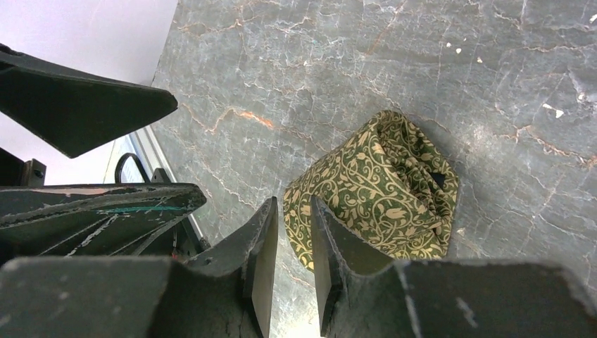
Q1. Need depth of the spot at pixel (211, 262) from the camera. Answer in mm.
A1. Approx. 73 millimeters

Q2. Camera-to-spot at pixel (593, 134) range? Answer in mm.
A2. Approx. 135 millimeters

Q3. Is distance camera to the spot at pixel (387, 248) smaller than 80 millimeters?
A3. No

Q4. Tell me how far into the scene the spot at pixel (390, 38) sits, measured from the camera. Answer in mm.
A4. Approx. 204 millimeters

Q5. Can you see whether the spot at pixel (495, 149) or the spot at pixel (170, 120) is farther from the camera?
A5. The spot at pixel (170, 120)

